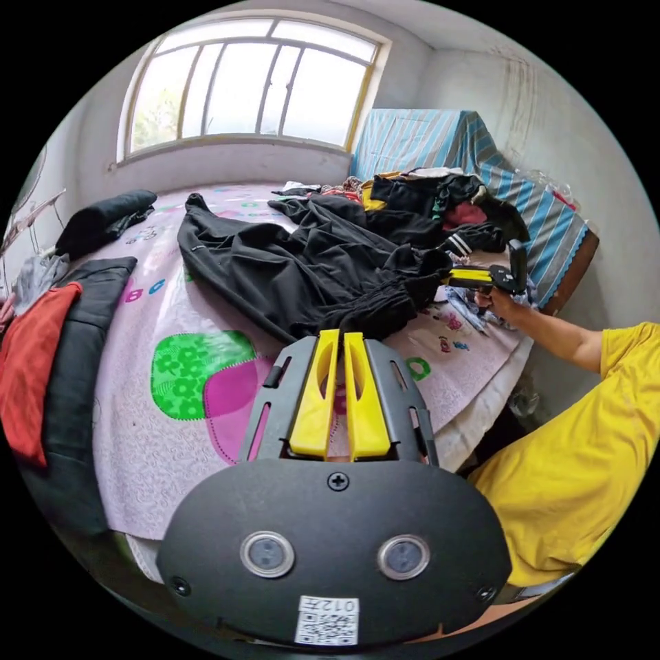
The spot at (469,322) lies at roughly 47 cm from the camera.
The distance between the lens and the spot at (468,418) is 27 cm.
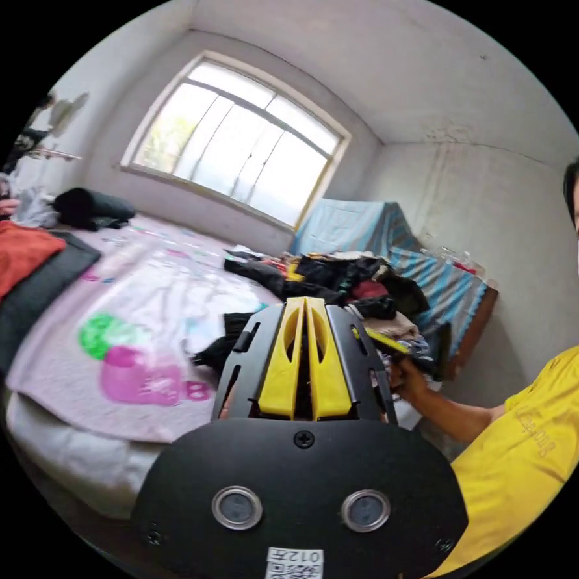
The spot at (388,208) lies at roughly 156 cm from the camera.
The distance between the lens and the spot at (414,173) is 208 cm.
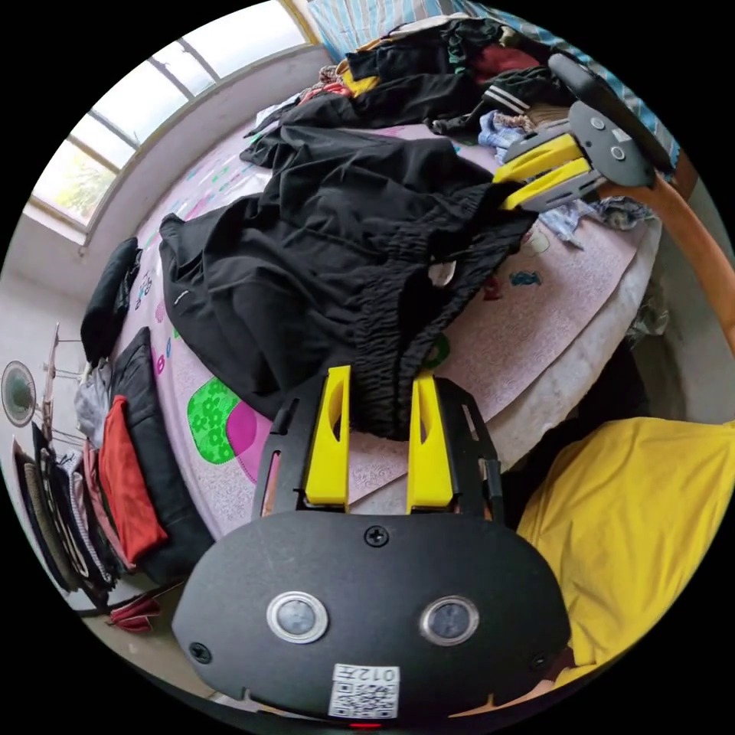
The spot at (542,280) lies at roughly 22 cm from the camera.
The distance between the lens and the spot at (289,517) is 5 cm.
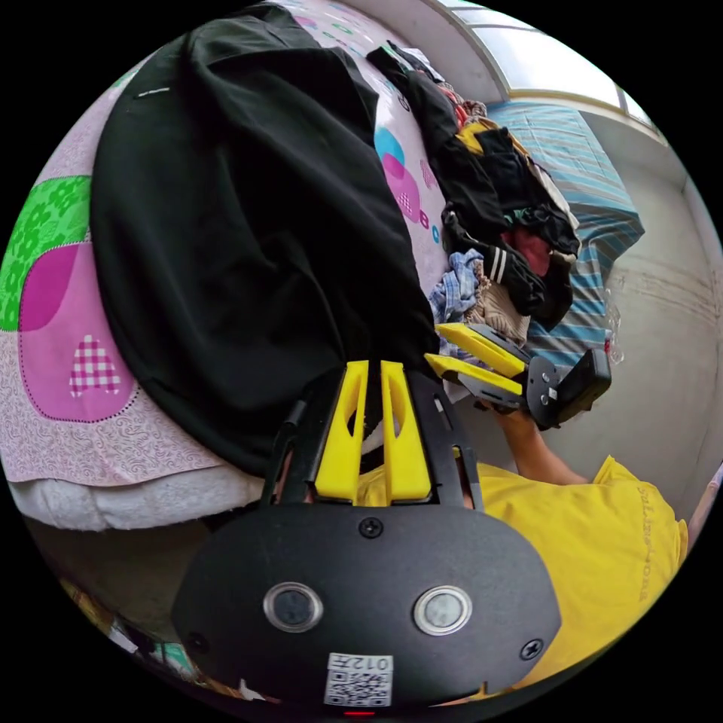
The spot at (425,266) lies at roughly 45 cm from the camera.
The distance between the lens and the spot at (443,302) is 48 cm.
